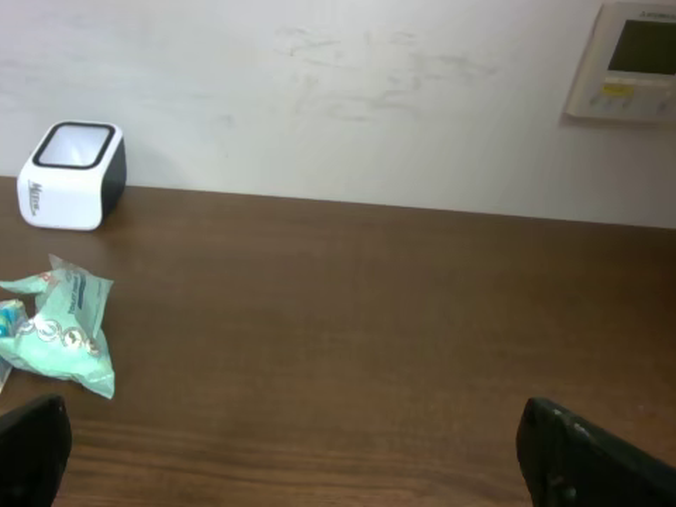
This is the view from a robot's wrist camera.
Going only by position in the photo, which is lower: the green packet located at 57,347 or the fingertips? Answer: the fingertips
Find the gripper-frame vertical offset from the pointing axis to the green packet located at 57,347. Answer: 4.3 inches down
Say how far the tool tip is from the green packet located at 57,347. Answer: about 10.1 inches
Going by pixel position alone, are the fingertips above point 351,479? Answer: yes
